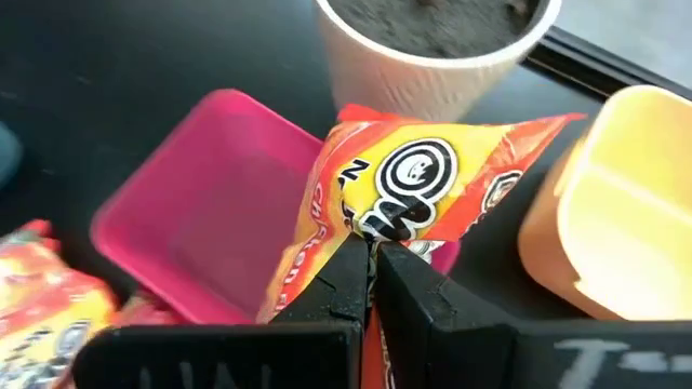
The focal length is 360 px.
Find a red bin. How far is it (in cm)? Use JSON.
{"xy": [185, 205], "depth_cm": 26.7}
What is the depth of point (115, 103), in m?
0.310
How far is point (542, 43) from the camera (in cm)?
33.1
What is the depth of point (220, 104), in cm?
24.0
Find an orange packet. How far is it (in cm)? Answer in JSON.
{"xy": [416, 200], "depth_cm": 10.4}
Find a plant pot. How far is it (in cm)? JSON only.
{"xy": [434, 49], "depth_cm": 19.1}
